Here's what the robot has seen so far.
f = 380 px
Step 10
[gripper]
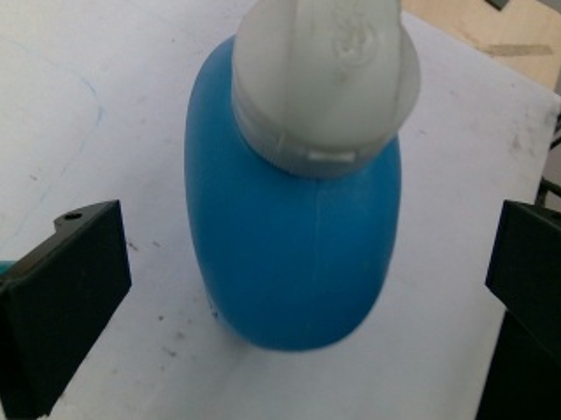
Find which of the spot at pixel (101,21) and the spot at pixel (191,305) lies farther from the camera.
spot at pixel (101,21)
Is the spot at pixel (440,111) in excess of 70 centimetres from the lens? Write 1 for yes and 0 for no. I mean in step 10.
0
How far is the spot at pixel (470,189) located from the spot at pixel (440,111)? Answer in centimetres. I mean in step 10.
6.6
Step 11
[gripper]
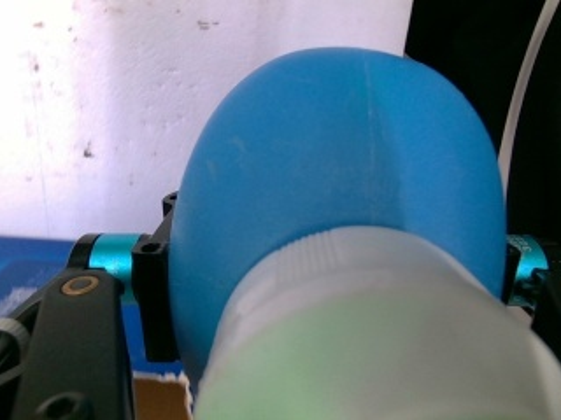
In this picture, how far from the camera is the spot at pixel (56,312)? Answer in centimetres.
7.6
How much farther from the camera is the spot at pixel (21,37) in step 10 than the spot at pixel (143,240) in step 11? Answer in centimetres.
15.7
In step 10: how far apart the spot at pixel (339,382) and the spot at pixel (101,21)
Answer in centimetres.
29.7
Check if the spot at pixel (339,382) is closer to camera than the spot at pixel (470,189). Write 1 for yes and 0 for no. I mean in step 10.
1
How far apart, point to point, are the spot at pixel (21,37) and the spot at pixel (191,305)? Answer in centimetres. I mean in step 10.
22.1
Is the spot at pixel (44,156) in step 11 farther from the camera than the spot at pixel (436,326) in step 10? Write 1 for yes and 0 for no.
1
